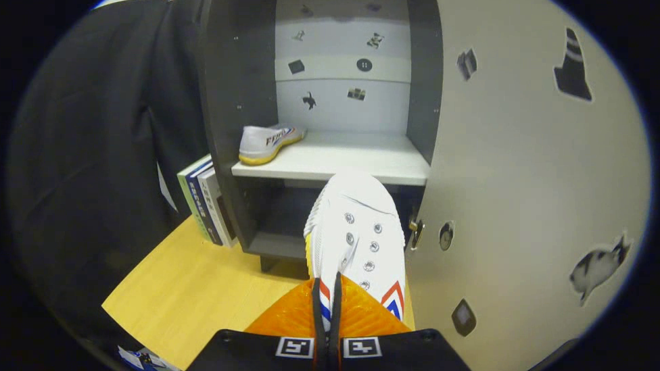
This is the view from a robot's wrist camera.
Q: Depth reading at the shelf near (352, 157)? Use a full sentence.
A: The z-distance from the camera to the shelf near (352, 157) is 42.5 cm.
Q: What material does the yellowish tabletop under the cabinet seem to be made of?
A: Wood
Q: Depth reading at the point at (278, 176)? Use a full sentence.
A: The depth of the point at (278, 176) is 37.8 cm.
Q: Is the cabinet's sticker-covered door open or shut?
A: Open
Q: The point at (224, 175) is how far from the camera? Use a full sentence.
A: As far as I can tell, the point at (224, 175) is 36.3 cm from the camera.
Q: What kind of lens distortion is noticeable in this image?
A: Wide-angle fisheye distortion
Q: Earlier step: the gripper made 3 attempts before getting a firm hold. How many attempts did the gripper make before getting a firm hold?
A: The gripper made 3 attempts.
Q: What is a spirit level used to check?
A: A spirit level is used to check whether a surface is perfectly horizontal or vertical.
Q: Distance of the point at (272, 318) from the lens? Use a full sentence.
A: From the lens, the point at (272, 318) is about 8.7 cm away.
